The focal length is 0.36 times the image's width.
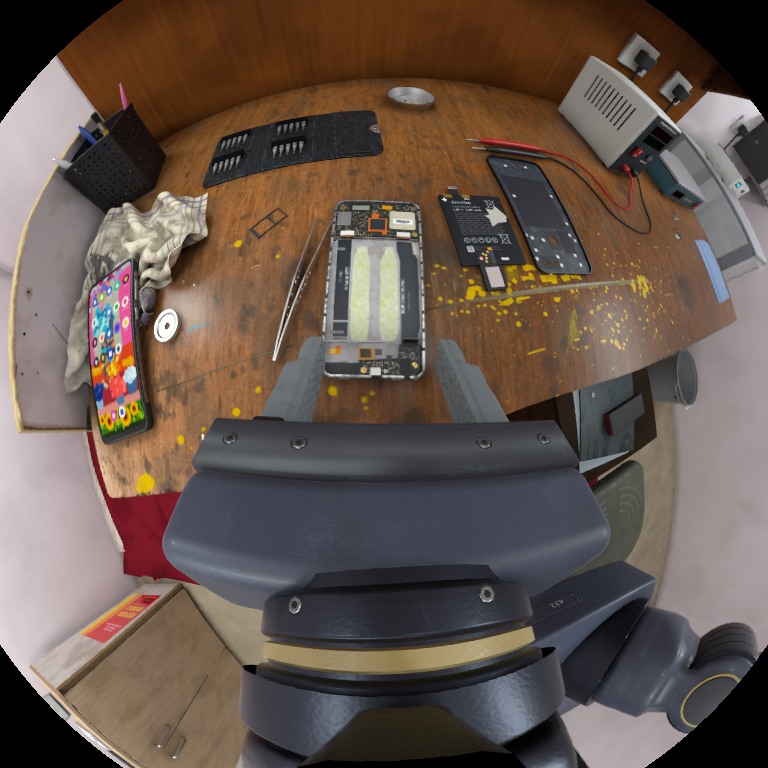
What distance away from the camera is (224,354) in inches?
7.49

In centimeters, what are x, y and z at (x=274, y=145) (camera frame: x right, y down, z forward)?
(-11.7, -25.4, 20.5)

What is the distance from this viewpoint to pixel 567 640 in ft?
0.512

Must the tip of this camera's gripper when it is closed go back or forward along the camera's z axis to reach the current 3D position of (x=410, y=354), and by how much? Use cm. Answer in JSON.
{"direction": "forward", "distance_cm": 2.9}

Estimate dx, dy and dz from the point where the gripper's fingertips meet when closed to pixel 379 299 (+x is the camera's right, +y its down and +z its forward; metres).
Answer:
(-0.002, -0.043, 0.035)

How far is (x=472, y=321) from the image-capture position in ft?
0.664

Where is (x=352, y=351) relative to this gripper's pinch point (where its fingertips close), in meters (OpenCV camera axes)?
(-0.020, -0.004, 0.030)

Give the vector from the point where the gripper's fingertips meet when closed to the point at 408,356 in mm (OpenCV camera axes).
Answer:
(19, 0, 29)

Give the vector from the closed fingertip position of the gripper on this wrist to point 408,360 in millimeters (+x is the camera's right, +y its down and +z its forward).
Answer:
(18, 3, 28)

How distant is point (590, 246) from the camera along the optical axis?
220 mm

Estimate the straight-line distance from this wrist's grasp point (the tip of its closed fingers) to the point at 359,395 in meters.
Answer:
0.043

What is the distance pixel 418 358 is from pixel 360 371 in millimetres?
41

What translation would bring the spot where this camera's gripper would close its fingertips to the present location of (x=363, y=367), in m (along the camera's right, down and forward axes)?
(-0.012, 0.007, 0.027)

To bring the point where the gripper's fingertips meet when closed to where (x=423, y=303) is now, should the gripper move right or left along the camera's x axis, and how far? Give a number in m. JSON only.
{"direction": "right", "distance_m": 0.030}

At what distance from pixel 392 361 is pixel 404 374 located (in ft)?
0.040

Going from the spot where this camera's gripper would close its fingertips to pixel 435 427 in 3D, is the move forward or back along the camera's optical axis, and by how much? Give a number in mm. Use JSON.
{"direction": "back", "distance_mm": 85}

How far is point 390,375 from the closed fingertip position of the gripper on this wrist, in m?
0.031

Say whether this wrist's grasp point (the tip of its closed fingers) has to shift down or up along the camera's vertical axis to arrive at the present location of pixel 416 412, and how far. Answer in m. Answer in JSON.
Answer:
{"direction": "down", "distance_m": 0.039}

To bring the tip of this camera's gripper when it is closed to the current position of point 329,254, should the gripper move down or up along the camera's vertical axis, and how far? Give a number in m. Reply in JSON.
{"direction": "up", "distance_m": 0.081}
